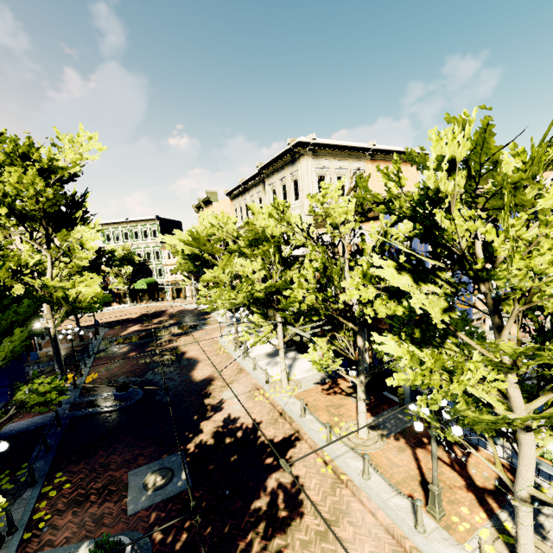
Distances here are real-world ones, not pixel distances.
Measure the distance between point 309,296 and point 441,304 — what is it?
5.04 m

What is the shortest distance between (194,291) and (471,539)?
3984 centimetres

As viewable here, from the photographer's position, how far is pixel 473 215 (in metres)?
4.68

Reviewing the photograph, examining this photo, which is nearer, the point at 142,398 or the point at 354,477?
the point at 354,477

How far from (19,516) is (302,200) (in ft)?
60.9

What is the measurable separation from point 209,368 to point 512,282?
724 inches

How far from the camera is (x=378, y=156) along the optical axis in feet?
65.6

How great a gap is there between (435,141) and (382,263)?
2.45m

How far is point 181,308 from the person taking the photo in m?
41.1

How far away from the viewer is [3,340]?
9.09 meters

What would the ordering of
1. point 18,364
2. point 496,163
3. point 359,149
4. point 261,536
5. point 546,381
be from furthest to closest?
point 359,149, point 18,364, point 261,536, point 546,381, point 496,163

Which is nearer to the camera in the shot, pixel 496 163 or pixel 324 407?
pixel 496 163

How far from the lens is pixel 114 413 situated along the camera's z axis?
14906 mm

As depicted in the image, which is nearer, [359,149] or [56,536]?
[56,536]

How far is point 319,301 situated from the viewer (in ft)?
36.0

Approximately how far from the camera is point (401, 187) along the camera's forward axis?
529cm

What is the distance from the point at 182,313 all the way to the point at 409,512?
111ft

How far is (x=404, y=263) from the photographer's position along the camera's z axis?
6.24 meters

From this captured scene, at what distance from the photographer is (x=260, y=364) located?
62.5ft

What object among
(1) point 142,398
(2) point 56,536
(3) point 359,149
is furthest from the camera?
(3) point 359,149

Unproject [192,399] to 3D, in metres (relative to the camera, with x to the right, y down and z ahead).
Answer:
(-4.75, 6.94, 15.59)

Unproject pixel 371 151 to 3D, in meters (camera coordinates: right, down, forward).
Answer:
(6.58, -8.69, 19.23)

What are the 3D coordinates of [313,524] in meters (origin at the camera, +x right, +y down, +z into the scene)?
(1.09, 7.32, 8.17)
